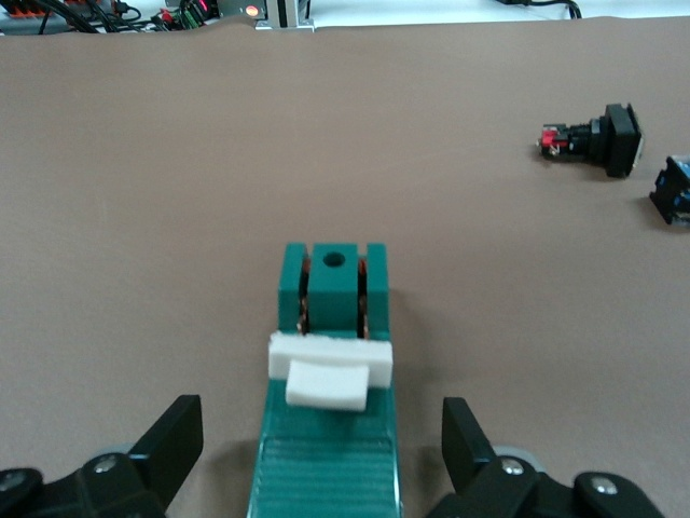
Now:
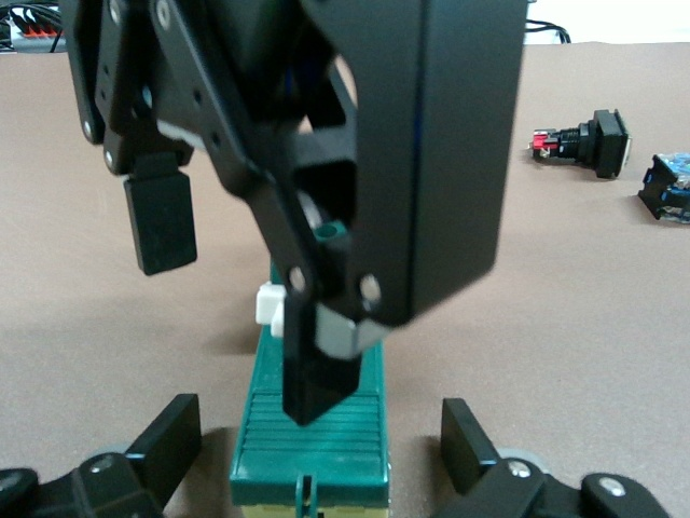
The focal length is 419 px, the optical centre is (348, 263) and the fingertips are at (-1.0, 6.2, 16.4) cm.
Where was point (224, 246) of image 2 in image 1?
[226, 259]
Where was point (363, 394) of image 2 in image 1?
[374, 438]
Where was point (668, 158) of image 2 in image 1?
[683, 160]
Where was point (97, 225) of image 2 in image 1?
[98, 235]
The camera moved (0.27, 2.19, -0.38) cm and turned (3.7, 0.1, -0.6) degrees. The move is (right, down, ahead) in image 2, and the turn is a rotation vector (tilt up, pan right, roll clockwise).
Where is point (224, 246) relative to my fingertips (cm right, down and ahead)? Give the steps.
In image 1: (226, 259)
Lens distortion: small
Corrected for the turn = (226, 259) rotated by (-3.7, -0.1, 0.6) degrees = (225, 285)
Disparity in y = 285 − 246 = 39 px
Pixels from centre = 285 − 263 = 22 px
Depth = (focal length × move down − pixels from centre × move ahead) ÷ disparity = (419 × 2.19 − 22 × (-0.38)) ÷ 39 = (917.61 − (-8.36)) ÷ 39 = 925.97 ÷ 39 = 23.7 cm
Right of the camera = (x − centre x) × depth ÷ focal length = (224 − 348) × 23.7 ÷ 419 = -7.0 cm
Down from the camera = (y − centre y) × depth ÷ focal length = (246 − 263) × 23.7 ÷ 419 = -1.0 cm
From the fingertips = (right, down, depth) − fingertips = (-7.0, -1.0, 23.7) − (-1.0, 6.2, 16.4) = (-6.0, -7.2, 7.3) cm
Would the fingertips close on that exact spot? no
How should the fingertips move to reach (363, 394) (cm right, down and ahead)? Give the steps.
In image 1: (374, 438)
Lens distortion: small
Corrected for the turn = (374, 438) rotated by (-3.7, -0.1, 0.6) degrees = (372, 471)
Disparity in y = 471 − 394 = 77 px
Pixels from centre = 471 − 263 = 208 px
Depth = (focal length × move down − pixels from centre × move ahead) ÷ disparity = (419 × 2.19 − 208 × (-0.38)) ÷ 77 = (917.61 − (-79.04)) ÷ 77 = 996.65 ÷ 77 = 12.9 cm
Right of the camera = (x − centre x) × depth ÷ focal length = (363 − 348) × 12.9 ÷ 419 = 0.5 cm
Down from the camera = (y − centre y) × depth ÷ focal length = (394 − 263) × 12.9 ÷ 419 = 4.0 cm
From the fingertips = (right, down, depth) − fingertips = (0.5, 4.0, 12.9) − (-1.0, 6.2, 16.4) = (1.5, -2.2, -3.5) cm
Would the fingertips close on that exact spot? no
